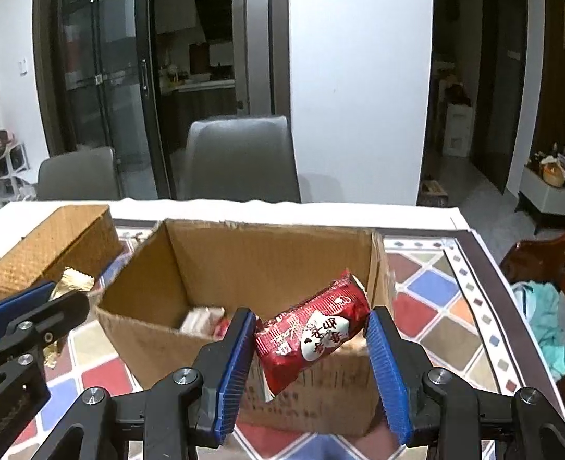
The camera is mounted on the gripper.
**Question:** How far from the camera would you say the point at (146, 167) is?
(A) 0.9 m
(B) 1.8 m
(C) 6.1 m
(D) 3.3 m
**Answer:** (B) 1.8 m

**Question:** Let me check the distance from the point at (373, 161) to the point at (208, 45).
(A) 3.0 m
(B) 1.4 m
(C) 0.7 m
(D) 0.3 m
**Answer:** (A) 3.0 m

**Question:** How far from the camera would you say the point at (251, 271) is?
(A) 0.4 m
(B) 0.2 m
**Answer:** (A) 0.4 m

